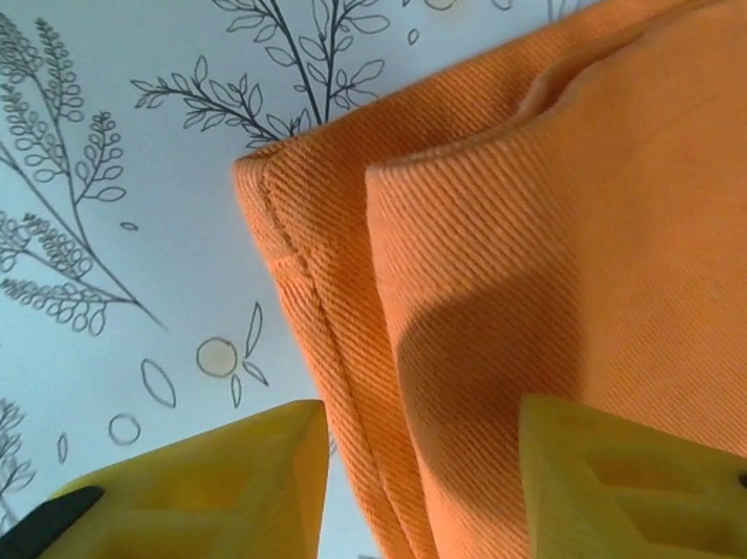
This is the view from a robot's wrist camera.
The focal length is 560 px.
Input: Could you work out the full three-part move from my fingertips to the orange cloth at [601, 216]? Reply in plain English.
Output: Looks like 0.036 meters right, 0.025 meters up and 0.030 meters forward.
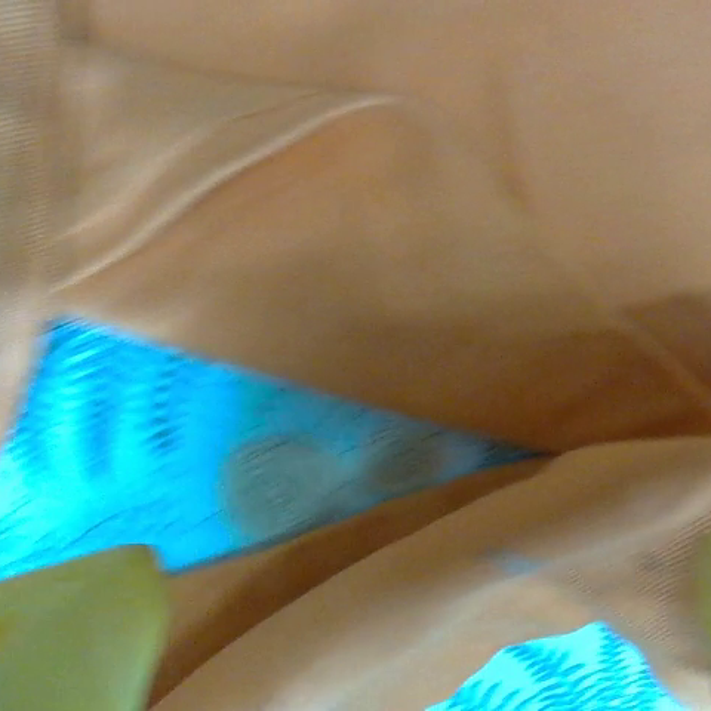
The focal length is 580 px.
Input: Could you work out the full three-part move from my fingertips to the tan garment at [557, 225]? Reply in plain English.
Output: Looks like 0.045 meters right, 0.029 meters up and 0.117 meters forward.
